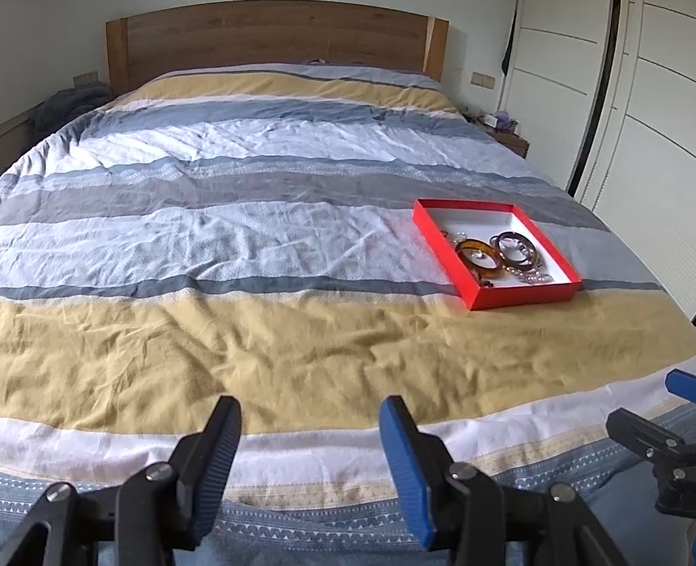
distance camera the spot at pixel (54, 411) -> Around 9.0 in.
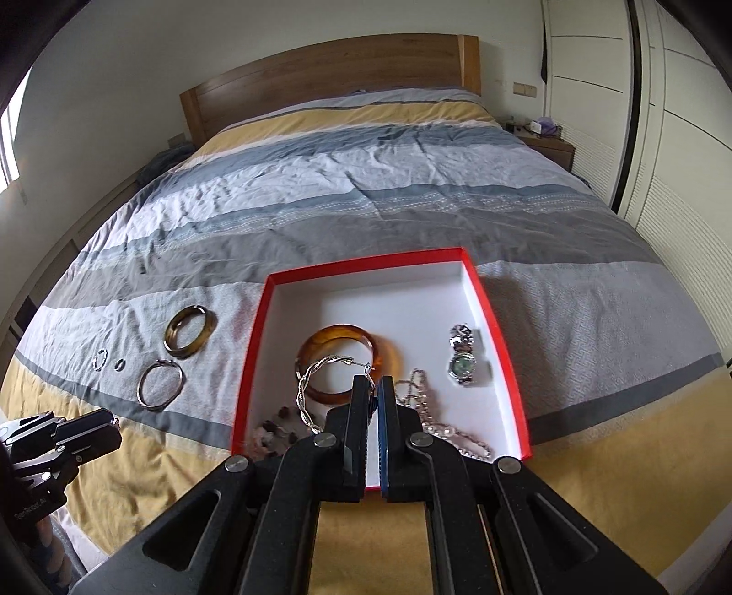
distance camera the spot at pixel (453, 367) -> Around 8.8 in.
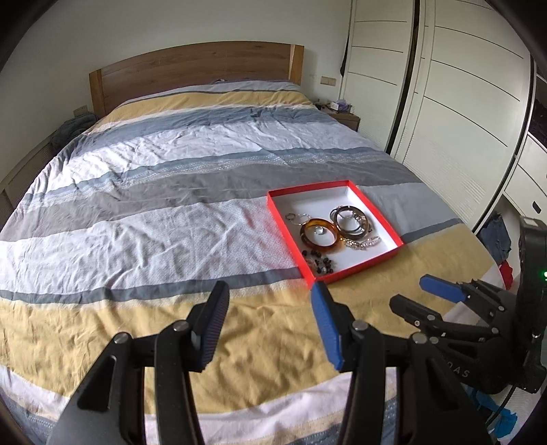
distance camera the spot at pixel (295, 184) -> Around 19.6 in.
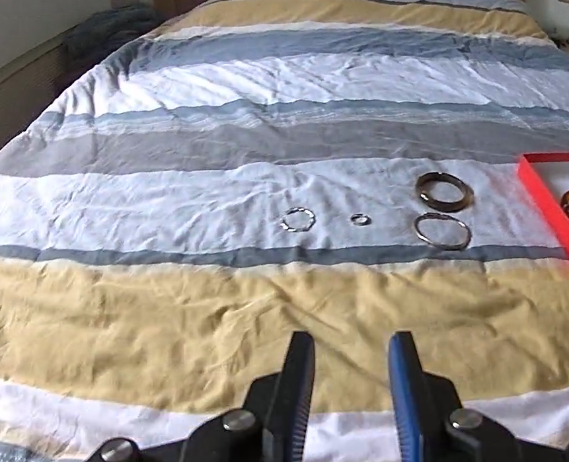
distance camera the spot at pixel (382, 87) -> Around 32.5 in.
